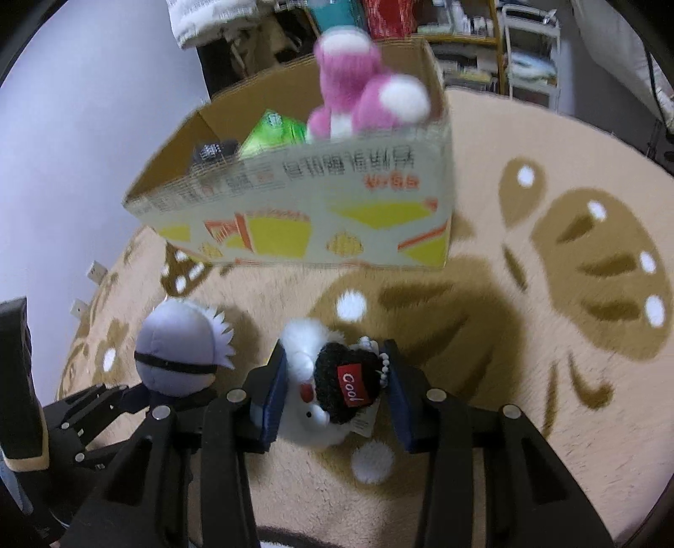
Q: Estimate how far from the lens the white plush seen at 312,396 is. (Unit: mm) Reply in plain English.
A: I'd say 106 mm.
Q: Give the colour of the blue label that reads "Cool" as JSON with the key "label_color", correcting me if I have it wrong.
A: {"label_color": "red", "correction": "the label is red, not blue"}
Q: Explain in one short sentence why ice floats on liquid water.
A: Ice floats because it is less dense than liquid water.
Q: What's the distance between the surface at 396,273 and the white plush seen at 312,396 in mm? Reply in plain English.
A: Close to 103 mm.
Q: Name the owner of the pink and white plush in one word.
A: Unknown
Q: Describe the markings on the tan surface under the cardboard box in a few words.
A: brown shapes with white spots
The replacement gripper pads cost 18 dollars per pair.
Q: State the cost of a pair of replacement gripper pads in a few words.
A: 18 dollars per pair
Q: How far does the camera sit from the green pack seen at 274,135 in mm? Reply in plain English.
A: It's roughly 149 mm from the lens.
